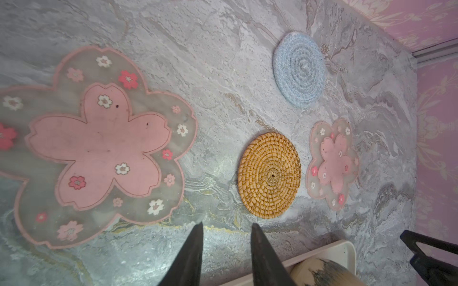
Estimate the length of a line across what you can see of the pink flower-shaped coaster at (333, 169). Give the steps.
Physical span ≈ 14.4 cm
Edge pixels: (329, 205), (338, 119)
Span in the image = √((338 − 329)² + (205 − 119)²) = 86 px
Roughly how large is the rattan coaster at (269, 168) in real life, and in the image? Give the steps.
Physical span ≈ 10.6 cm
Edge pixels: (254, 214), (284, 136)
Span in the image = √((284 − 254)² + (214 − 136)²) = 84 px
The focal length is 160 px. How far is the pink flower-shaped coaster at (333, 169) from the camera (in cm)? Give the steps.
Depth = focal length × physical span ÷ span in the image = 160 × 14.4 ÷ 86 = 26.8 cm
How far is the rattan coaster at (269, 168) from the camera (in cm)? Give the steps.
Depth = focal length × physical span ÷ span in the image = 160 × 10.6 ÷ 84 = 20.2 cm
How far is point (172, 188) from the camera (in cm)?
16.3
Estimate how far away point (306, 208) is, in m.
0.255
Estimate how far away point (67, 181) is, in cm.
12.8
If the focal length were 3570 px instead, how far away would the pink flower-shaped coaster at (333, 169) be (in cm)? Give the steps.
Depth = focal length × physical span ÷ span in the image = 3570 × 14.4 ÷ 86 = 597.8 cm
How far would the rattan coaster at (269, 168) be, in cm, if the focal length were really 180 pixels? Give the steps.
Depth = focal length × physical span ÷ span in the image = 180 × 10.6 ÷ 84 = 22.7 cm
